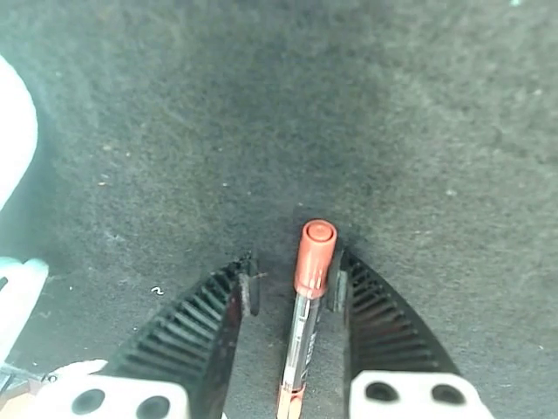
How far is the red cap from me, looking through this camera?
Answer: 11.9 cm.
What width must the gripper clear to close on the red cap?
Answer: Around 1.1 cm across.
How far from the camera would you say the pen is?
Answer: Close to 14.3 cm.
